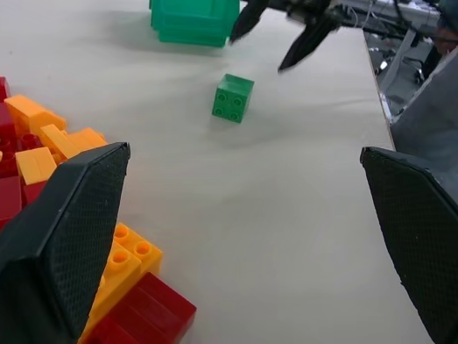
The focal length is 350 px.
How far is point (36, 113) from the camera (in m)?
0.235
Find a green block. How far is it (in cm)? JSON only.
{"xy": [234, 89], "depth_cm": 31.0}
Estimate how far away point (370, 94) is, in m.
0.423
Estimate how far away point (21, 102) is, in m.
0.244
